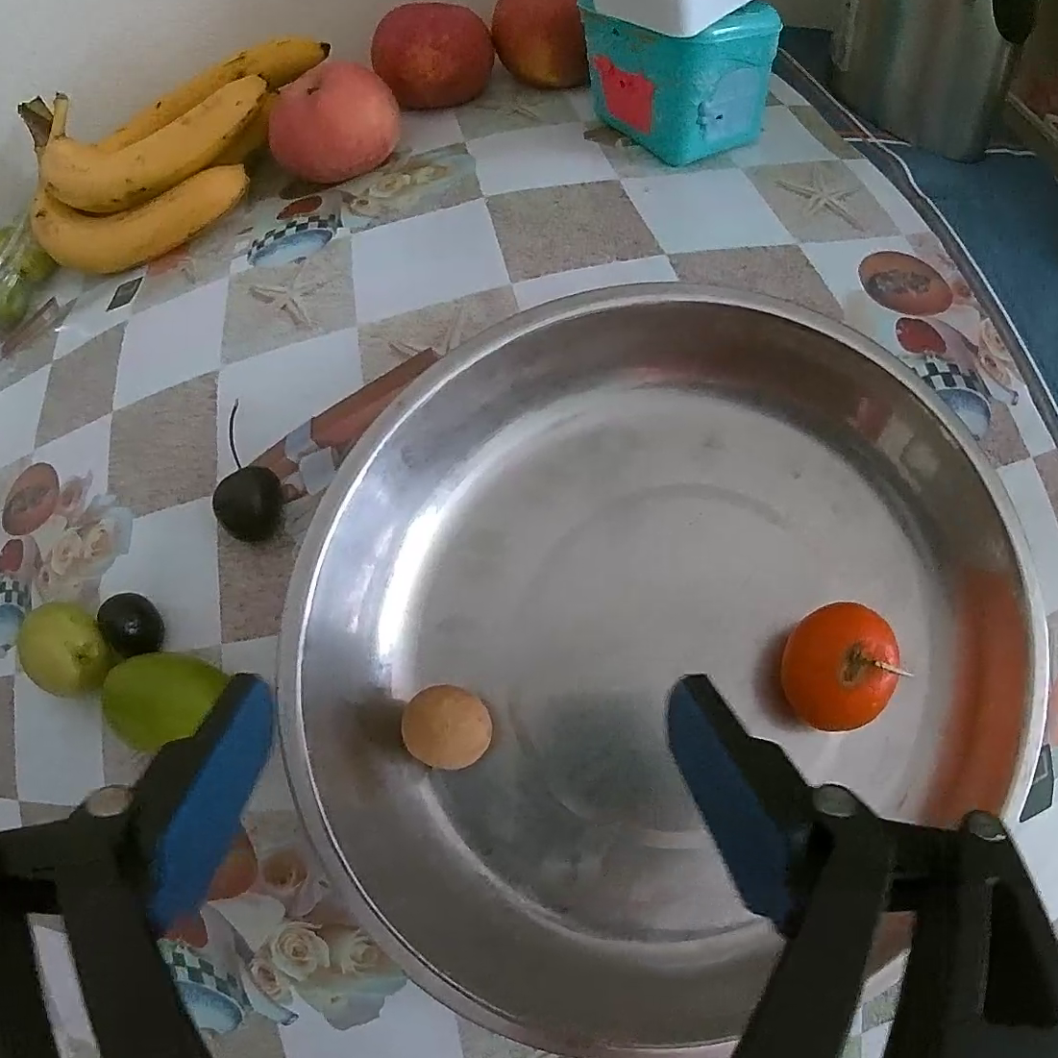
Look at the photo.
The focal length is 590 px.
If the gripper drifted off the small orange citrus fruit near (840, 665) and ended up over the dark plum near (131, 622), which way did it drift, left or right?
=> left
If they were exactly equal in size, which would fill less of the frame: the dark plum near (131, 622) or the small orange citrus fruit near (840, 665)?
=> the dark plum
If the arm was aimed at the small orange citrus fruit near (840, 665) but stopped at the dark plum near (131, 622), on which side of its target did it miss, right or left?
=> left
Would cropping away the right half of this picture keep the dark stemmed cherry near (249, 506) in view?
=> yes
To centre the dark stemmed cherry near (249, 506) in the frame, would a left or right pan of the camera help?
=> left
